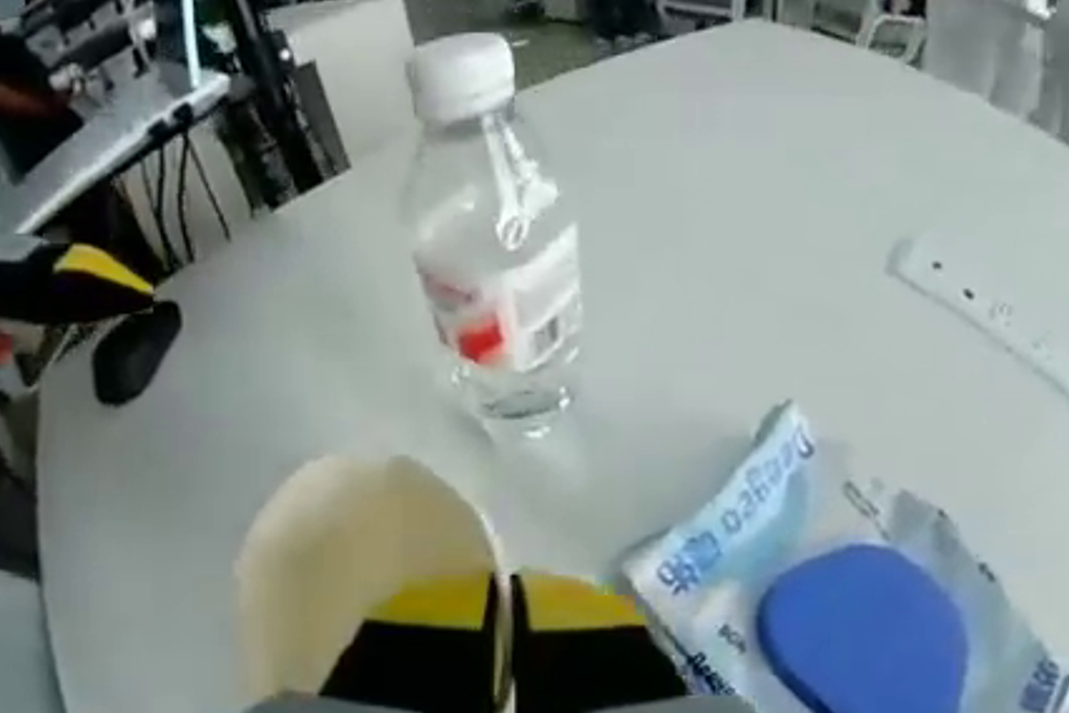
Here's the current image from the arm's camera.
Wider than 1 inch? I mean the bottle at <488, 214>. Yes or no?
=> Yes.
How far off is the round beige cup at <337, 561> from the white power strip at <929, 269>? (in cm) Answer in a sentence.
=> Measured point to point, the white power strip at <929, 269> and the round beige cup at <337, 561> are 39.3 centimeters apart.
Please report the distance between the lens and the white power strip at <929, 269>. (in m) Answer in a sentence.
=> The white power strip at <929, 269> sits 0.277 meters from the camera.
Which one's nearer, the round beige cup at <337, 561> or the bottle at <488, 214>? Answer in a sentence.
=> Between the round beige cup at <337, 561> and the bottle at <488, 214>, the one closer to the camera is the round beige cup.
